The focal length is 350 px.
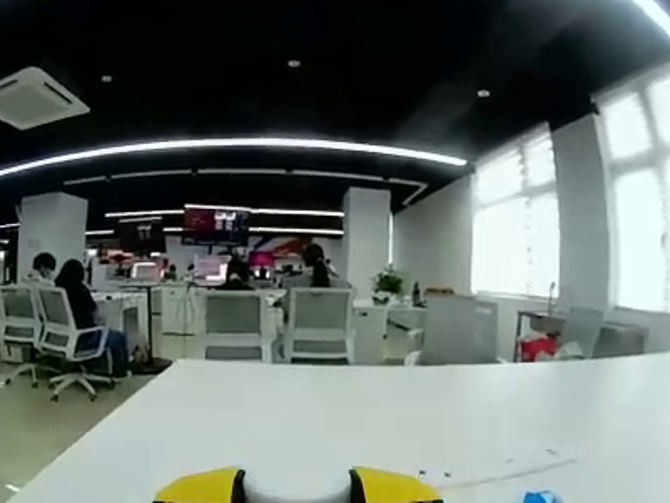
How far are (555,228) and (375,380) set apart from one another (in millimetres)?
3256

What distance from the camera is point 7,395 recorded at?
6.063 feet

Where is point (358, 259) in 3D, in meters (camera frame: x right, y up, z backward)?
(0.378, -0.133, -5.762)

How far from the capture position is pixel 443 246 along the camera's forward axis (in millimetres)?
5741

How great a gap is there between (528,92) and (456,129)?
3.821 feet

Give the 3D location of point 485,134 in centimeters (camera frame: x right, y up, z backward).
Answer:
(186.8, 149.9, -397.2)

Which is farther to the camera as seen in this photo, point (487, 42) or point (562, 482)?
point (487, 42)

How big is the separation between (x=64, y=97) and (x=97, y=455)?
375.0cm

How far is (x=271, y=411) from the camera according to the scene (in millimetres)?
590

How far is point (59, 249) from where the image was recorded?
13.030 feet

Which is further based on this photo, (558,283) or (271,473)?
(558,283)

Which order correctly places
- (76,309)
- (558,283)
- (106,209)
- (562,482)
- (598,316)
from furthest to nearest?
(106,209) → (558,283) → (76,309) → (598,316) → (562,482)

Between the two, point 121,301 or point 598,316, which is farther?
point 121,301

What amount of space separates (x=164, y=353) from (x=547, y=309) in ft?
14.286

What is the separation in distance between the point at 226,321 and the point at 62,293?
4.353 feet

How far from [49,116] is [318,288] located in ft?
11.445

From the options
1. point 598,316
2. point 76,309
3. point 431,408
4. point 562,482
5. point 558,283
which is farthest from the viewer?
point 558,283

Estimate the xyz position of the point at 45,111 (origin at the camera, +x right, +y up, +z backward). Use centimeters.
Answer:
(-298.6, 167.4, -263.4)

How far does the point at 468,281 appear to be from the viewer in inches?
193.63

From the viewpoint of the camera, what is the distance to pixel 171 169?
5.082m

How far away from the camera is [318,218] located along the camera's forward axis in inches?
229.30

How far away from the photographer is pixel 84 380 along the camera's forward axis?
90.26 inches

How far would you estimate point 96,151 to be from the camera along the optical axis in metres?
3.811
